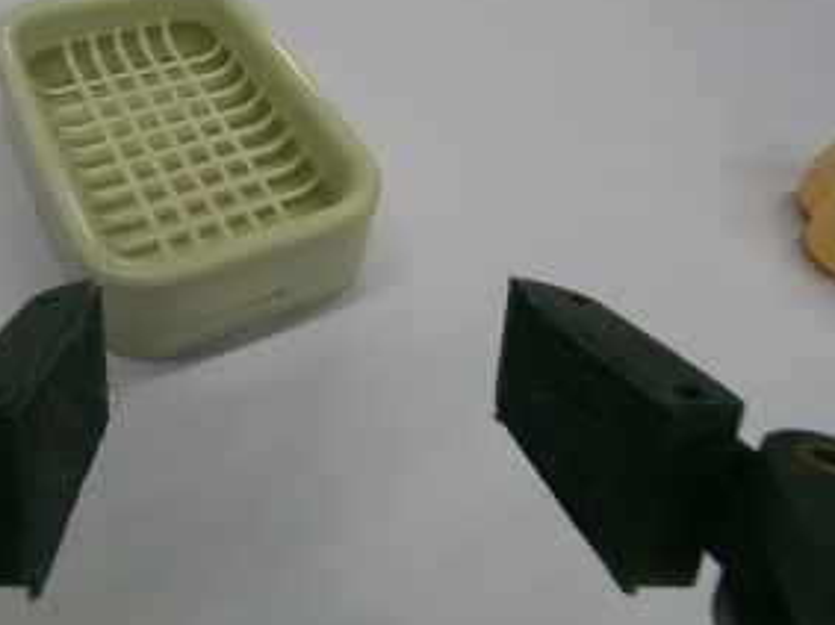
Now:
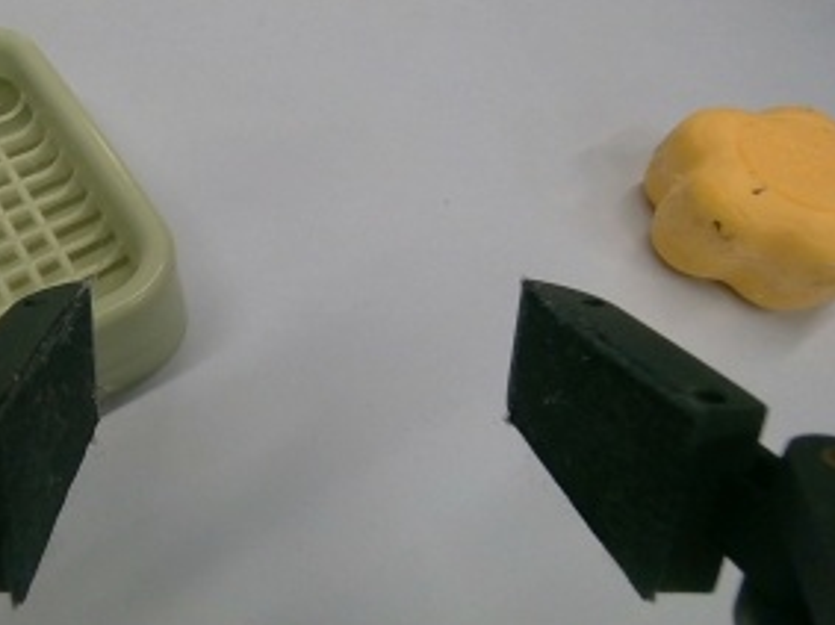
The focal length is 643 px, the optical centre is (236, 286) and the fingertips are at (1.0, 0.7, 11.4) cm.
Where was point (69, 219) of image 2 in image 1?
[267, 150]
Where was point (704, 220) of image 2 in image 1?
out of view
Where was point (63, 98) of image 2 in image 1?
[269, 42]
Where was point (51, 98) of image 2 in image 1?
[258, 41]
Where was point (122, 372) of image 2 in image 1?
[301, 293]
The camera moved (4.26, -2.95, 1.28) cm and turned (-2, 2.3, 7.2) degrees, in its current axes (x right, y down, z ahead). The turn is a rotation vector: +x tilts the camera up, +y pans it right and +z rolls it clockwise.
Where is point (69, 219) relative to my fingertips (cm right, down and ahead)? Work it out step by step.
Same point in image 1: (267, 150)
Lens distortion: small
Corrected for the turn = (267, 150) rotated by (2, -2.3, -7.2) degrees = (223, 125)
Disparity in x = 223 - 69 = 154 px
Pixels from centre = 223 - 236 = -13 px
Depth = (focal length × move right - pixels from centre × move ahead) / disparity = (643 × 4.26 - (-13) × 1.28) / 154 = (2739.18 - (-16.64)) / 154 = 2755.82 / 154 = 17.9 cm
Right of the camera = (x - centre x) × depth / focal length = (69 - 236) × 17.9 / 643 = -4.6 cm
Down from the camera = (y - centre y) × depth / focal length = (219 - 286) × 17.9 / 643 = -1.9 cm
Offset = (right, down, depth) - fingertips = (-4.6, -1.9, 17.9) - (1.0, 0.7, 11.4) = (-5.6, -2.6, 6.5) cm
Between the fingers? no
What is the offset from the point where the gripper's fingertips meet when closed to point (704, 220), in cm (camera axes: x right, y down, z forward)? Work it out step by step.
Same point in image 1: out of view, so can't triangulate
Depth by eye ≈ 17.8 cm
Right of the camera ≈ 13.1 cm
Down from the camera ≈ -1.9 cm
Offset = (right, down, depth) - fingertips = (13.1, -1.9, 17.8) - (1.0, 0.7, 11.4) = (12.1, -2.6, 6.4) cm
Between the fingers? no
